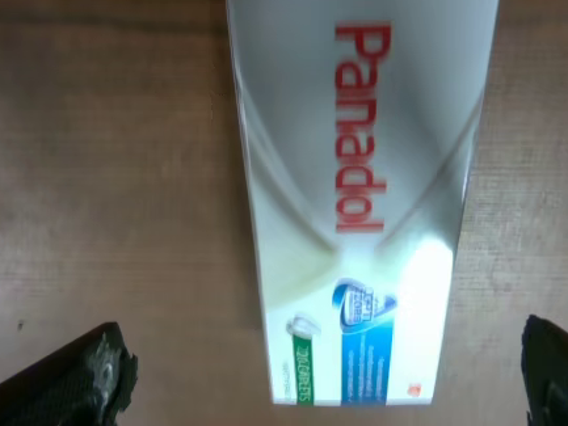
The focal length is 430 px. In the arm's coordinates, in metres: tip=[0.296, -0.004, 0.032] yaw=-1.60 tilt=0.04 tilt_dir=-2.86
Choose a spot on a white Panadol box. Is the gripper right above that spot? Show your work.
White Panadol box: pixel (361, 50)
Where the gripper would land: (305, 290)
Gap right in the image ≈ 0.011 m
Gap up in the image ≈ 0.060 m
Image right, in the arm's axes = (cos(yaw), sin(yaw)) = (cos(-1.60), sin(-1.60)) = (-0.029, -1.000)
Image up, in the arm's axes = (-sin(yaw), cos(yaw)) = (1.000, -0.029)
Move = gap right × image right + gap up × image up = 0.011 × (-0.029, -1.000) + 0.060 × (1.000, -0.029) = (0.060, -0.013) m
Goal = tip + move = (0.296, -0.004) + (0.060, -0.013) = (0.356, -0.017) m
Length of the move = √(0.060² + (-0.013)²) = 0.061 m
Lined up (within 0.02 m)? 0.061 ≥ 0.02, so no
